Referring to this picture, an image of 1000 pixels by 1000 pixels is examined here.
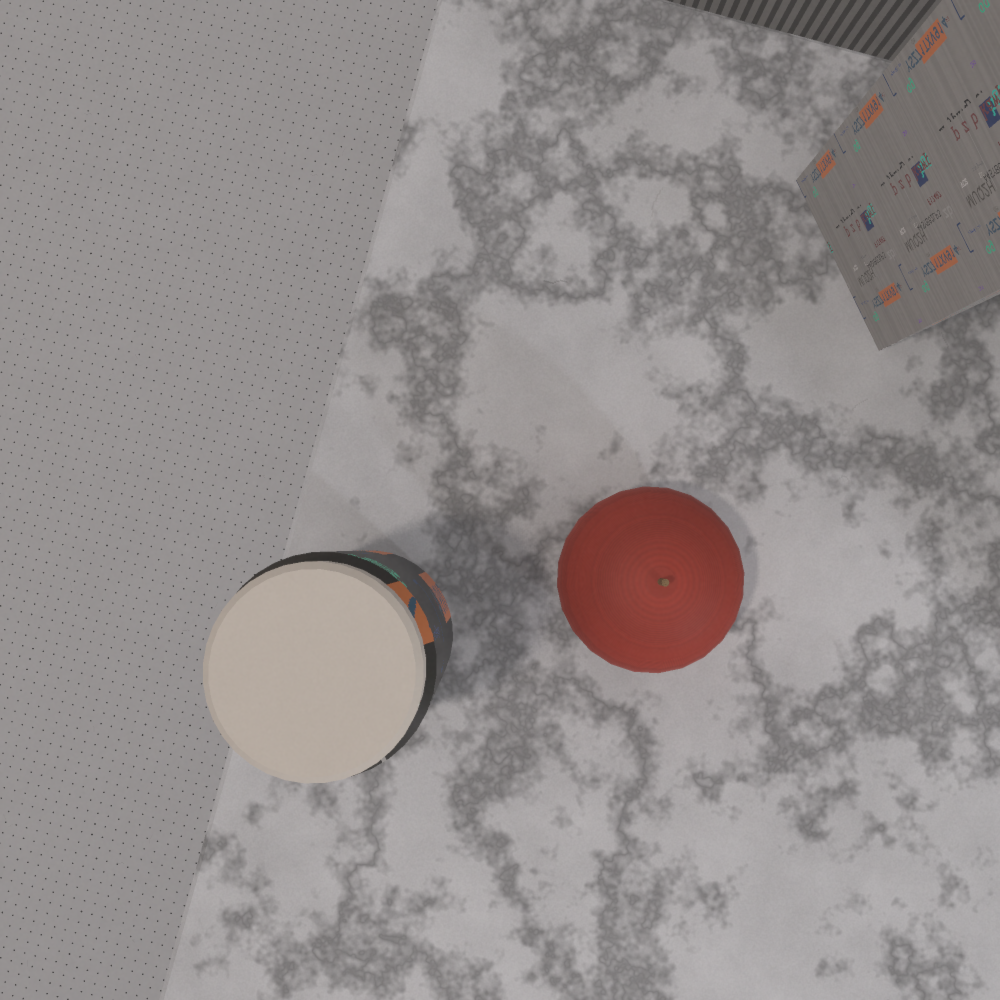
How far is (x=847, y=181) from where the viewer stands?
0.425 metres

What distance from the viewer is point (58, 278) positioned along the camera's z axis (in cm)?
116.2

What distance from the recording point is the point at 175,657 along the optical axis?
1148 mm

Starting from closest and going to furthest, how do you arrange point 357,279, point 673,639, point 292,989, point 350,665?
point 350,665
point 673,639
point 292,989
point 357,279

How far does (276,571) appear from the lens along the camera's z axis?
32.2 cm

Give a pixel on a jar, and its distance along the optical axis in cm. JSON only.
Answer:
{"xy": [327, 663], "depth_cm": 32.0}

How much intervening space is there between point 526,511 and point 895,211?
0.172 metres

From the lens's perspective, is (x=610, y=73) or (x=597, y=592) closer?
(x=597, y=592)

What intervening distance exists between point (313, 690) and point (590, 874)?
190 millimetres

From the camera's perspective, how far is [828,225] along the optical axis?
1.511 ft

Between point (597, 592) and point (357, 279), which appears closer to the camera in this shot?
point (597, 592)

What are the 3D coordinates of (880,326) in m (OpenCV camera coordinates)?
(0.145, -0.066, 0.456)

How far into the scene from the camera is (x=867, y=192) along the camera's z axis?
0.414 metres

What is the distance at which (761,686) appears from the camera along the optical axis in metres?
0.465

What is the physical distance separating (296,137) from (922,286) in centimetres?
88.1

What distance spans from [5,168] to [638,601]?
99.3 cm

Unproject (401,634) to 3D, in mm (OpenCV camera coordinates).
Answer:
(-26, 36, 320)

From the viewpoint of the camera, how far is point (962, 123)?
0.334 m
